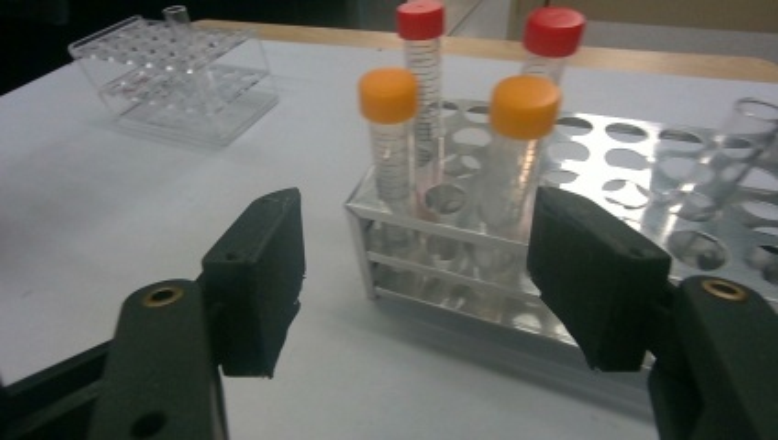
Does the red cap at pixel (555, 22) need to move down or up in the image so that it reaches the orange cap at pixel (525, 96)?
down
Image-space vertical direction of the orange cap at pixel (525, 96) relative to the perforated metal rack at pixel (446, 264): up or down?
up
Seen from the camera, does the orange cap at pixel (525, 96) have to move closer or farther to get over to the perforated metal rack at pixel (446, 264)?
farther
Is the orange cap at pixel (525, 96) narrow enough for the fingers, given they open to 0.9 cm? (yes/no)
no
